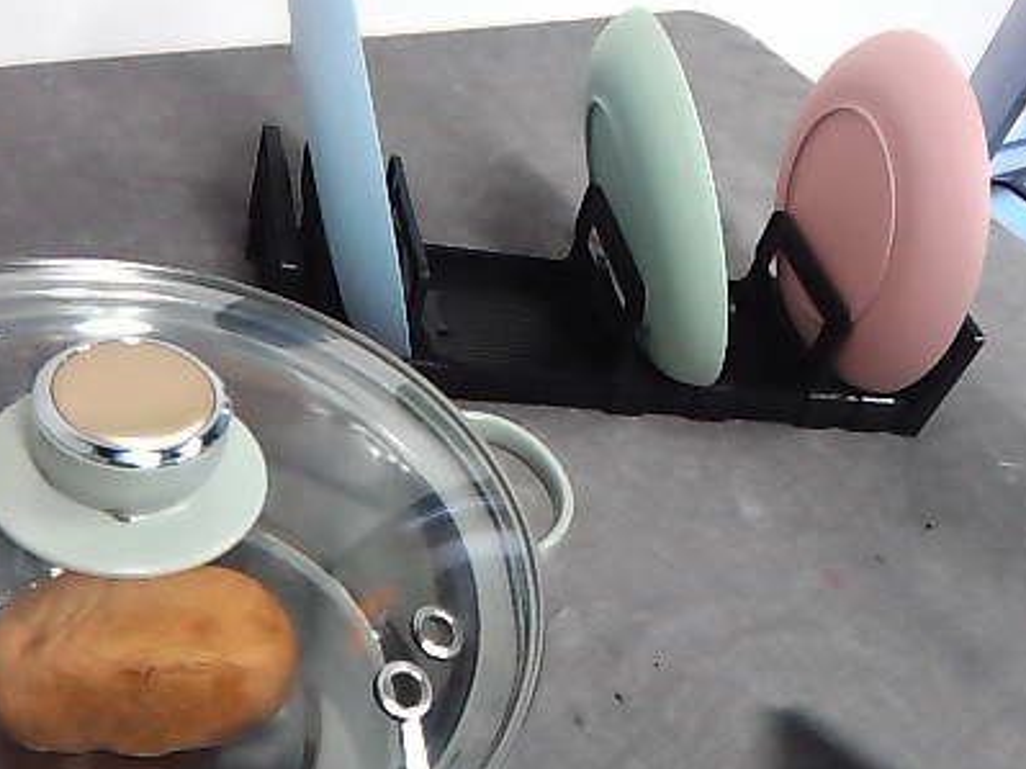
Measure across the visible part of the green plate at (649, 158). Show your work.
Real size ≈ 18.8 cm
Edges: (613, 22), (703, 384)
Size in the image = √((703 - 613)² + (384 - 22)²) = 373 px
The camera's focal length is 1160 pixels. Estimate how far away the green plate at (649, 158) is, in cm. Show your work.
Depth = focal length · real size / size in the image = 1160 · 18.8 / 373 = 58.5 cm
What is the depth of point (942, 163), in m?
0.575
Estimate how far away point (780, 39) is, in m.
1.253
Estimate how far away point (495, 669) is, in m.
0.331
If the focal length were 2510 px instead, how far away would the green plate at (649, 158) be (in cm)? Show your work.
Depth = focal length · real size / size in the image = 2510 · 18.8 / 373 = 126.5 cm
